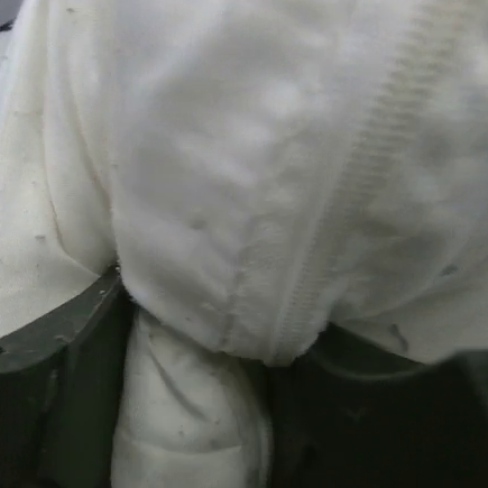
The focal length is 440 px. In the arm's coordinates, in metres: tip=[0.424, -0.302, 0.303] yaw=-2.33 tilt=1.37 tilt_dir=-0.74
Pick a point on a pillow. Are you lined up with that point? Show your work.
Pillow: at (268, 118)
Where the gripper would land if it went straight down: (187, 277)
Error right in the image ≈ 0.020 m
Error up in the image ≈ -0.005 m (measured parallel to the ground, though from here the point appears above the landing spot)
Image right, in the arm's axes = (cos(yaw), sin(yaw)) = (cos(-2.33), sin(-2.33)) = (-0.688, -0.725)
Image up, in the arm's axes = (-sin(yaw), cos(yaw)) = (0.725, -0.688)
Move = error right · image right + error up · image up = 0.020 · (-0.688, -0.725) + (-0.005) · (0.725, -0.688) = (-0.017, -0.011) m
Goal = tip + move = (0.424, -0.302) + (-0.017, -0.011) = (0.407, -0.313) m
Length of the move = √((-0.017)² + (-0.011)²) = 0.02025 m
Lined up (within 0.02 m)? 0.02025 ≥ 0.02, so no
